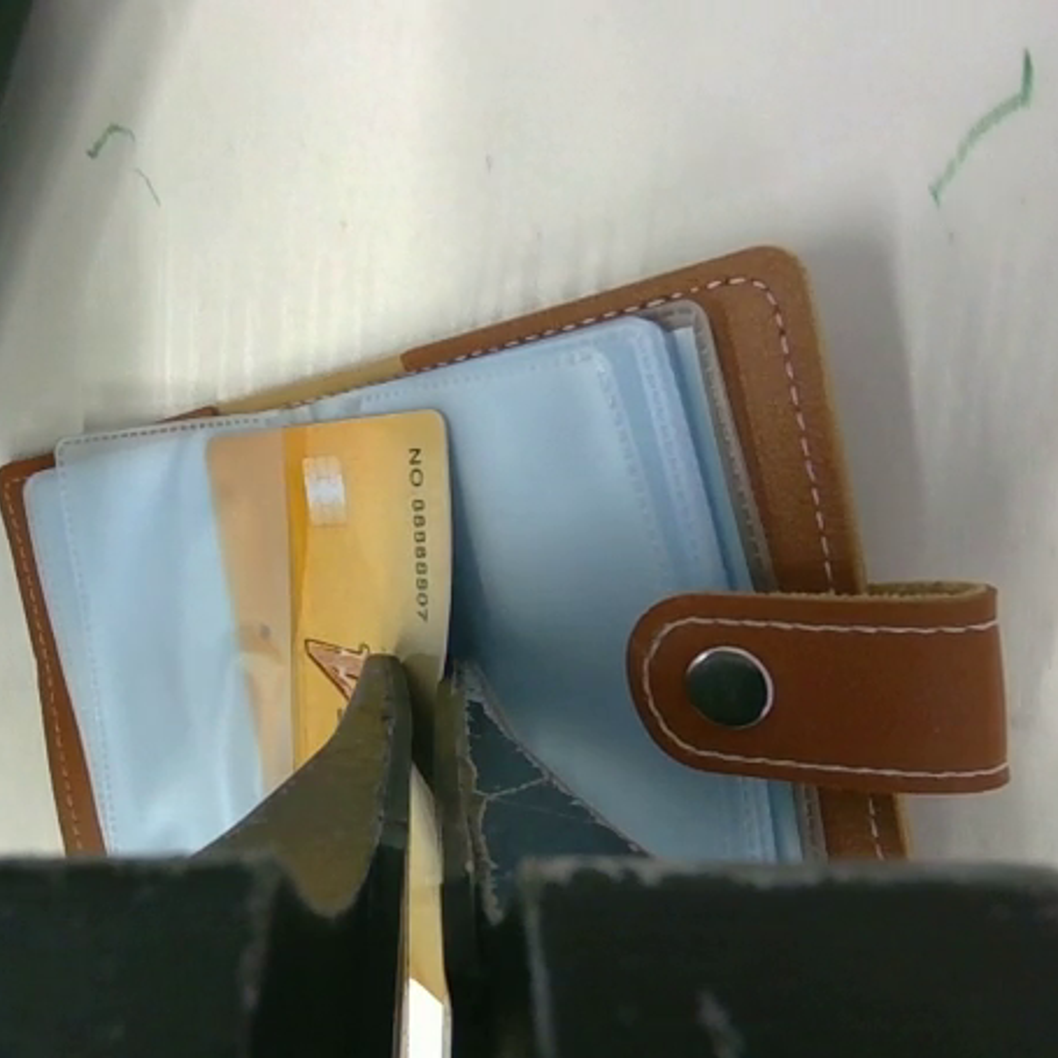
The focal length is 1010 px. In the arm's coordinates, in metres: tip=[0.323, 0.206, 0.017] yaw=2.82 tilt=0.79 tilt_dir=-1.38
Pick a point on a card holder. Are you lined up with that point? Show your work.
Card holder: at (877, 731)
Spot straight below the gripper: (467, 649)
Offset right in the picture ≈ 0.062 m
Offset up in the picture ≈ 0.005 m (measured in the arm's xy plane; from this camera angle, the point appears below the landing spot)
Picture right, in the arm's axes = (cos(yaw), sin(yaw)) = (cos(2.82), sin(2.82)) = (-0.949, 0.316)
Picture up, in the arm's axes = (-sin(yaw), cos(yaw)) = (-0.316, -0.949)
Move = offset right × picture right + offset up × picture up = 0.062 × (-0.949, 0.316) + 0.005 × (-0.316, -0.949) = (-0.060, 0.015) m
Goal = tip + move = (0.323, 0.206) + (-0.060, 0.015) = (0.263, 0.221) m
Distance to move = √((-0.060)² + 0.015²) = 0.062 m
Lined up (within 0.02 m)? 0.062 ≥ 0.02, so no
